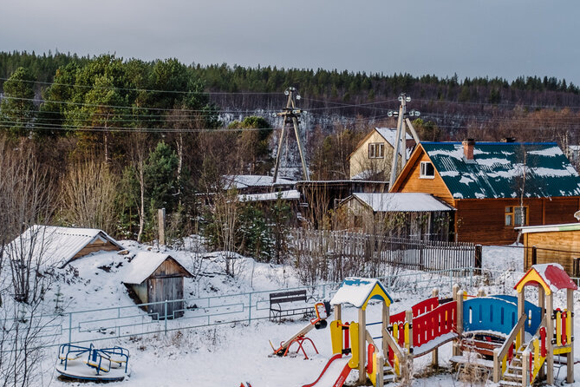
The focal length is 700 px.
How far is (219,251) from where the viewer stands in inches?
1214

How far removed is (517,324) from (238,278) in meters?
14.2

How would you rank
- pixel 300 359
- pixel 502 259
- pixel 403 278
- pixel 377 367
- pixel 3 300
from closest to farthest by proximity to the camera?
1. pixel 377 367
2. pixel 300 359
3. pixel 3 300
4. pixel 403 278
5. pixel 502 259

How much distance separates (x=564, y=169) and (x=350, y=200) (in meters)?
14.8

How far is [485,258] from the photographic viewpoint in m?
34.8

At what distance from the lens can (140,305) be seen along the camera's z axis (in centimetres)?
2070

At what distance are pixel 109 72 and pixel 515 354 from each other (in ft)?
126

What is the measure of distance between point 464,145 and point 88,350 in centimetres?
3076

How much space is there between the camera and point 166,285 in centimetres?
2322

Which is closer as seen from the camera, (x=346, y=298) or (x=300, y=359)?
(x=346, y=298)

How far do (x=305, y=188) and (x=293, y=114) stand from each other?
6.00 metres

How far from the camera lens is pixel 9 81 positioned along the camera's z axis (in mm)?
48436

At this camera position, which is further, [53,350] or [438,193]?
[438,193]

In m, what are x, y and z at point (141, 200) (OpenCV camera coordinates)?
(-7.67, 0.35, 36.46)

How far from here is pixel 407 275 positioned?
28.4m

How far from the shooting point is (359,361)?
15302mm

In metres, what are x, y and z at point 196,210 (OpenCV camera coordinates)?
(-5.03, 0.92, 37.81)

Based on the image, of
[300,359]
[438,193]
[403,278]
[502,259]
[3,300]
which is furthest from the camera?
[438,193]

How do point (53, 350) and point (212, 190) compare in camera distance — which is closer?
point (53, 350)

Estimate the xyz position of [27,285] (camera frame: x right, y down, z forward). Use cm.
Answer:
(-831, 290, 2217)

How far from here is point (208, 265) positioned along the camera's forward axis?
2787 centimetres

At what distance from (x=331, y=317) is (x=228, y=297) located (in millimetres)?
3615

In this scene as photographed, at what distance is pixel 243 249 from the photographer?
31583 mm
